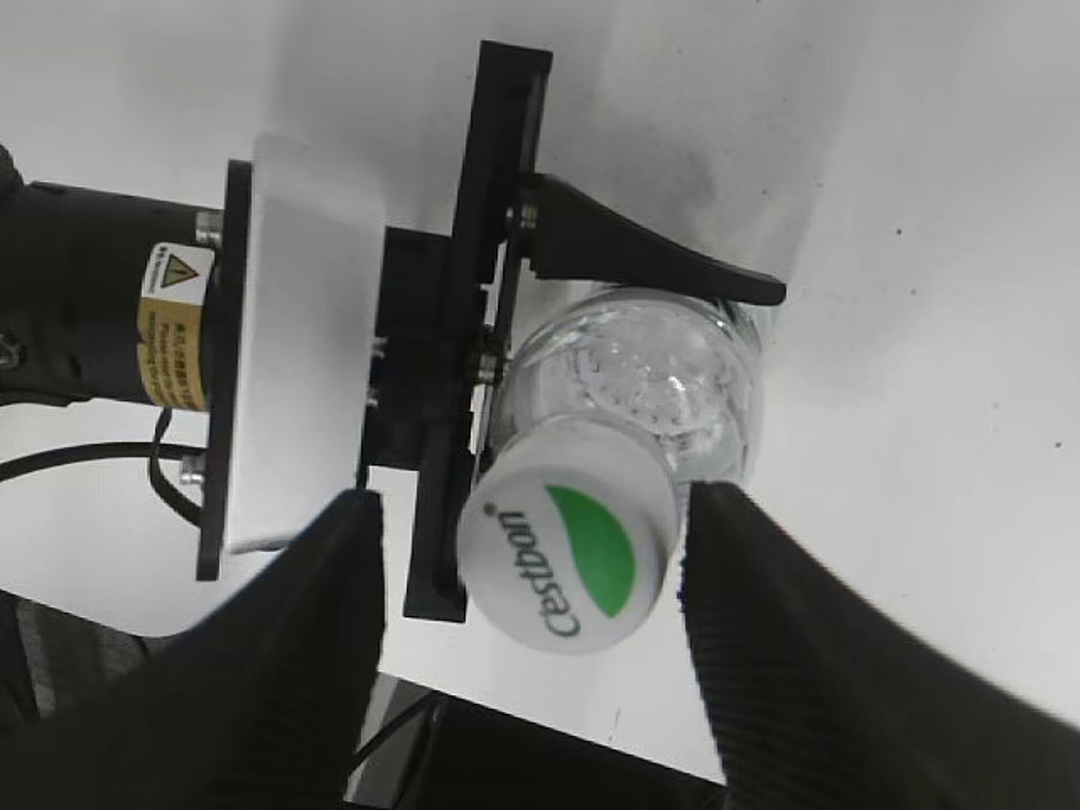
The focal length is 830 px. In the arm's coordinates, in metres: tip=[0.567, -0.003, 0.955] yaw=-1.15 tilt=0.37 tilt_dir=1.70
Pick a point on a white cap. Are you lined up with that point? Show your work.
White cap: pixel (567, 530)
Where the gripper would land: (554, 520)
Error right in the picture ≈ 0.002 m
Error up in the picture ≈ -0.001 m
Picture right, in the arm's axes = (cos(yaw), sin(yaw)) = (cos(-1.15), sin(-1.15)) = (0.408, -0.913)
Picture up, in the arm's axes = (-sin(yaw), cos(yaw)) = (0.913, 0.408)
Move = error right × picture right + error up × picture up = 0.002 × (0.408, -0.913) + (-0.001) × (0.913, 0.408) = (0.000, -0.002) m
Goal = tip + move = (0.567, -0.003) + (0.000, -0.002) = (0.567, -0.005) m
Length of the move = √(0.000² + (-0.002)²) = 0.002 m
Lined up (within 0.02 m)? 0.002 < 0.02, so yes
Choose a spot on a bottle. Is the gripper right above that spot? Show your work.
Bottle: pixel (628, 404)
Where the gripper would land: (554, 520)
Error right in the picture ≈ -0.003 m
Error up in the picture ≈ -0.003 m
Picture right, in the arm's axes = (cos(yaw), sin(yaw)) = (cos(-1.15), sin(-1.15)) = (0.408, -0.913)
Picture up, in the arm's axes = (-sin(yaw), cos(yaw)) = (0.913, 0.408)
Move = error right × picture right + error up × picture up = -0.003 × (0.408, -0.913) + (-0.003) × (0.913, 0.408) = (-0.004, 0.002) m
Goal = tip + move = (0.567, -0.003) + (-0.004, 0.002) = (0.563, -0.001) m
Length of the move = √((-0.004)² + 0.002²) = 0.004 m
Lined up (within 0.02 m)? 0.004 < 0.02, so yes
